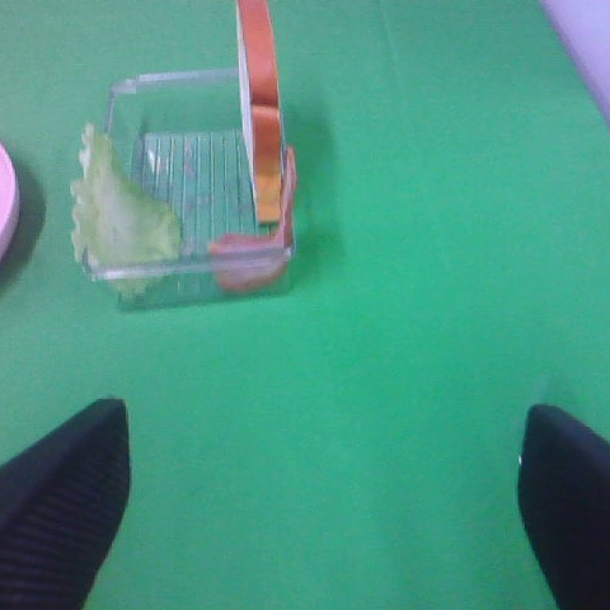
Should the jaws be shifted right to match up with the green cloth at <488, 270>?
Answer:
Yes.
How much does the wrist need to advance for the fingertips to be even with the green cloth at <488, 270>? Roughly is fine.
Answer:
32 centimeters.
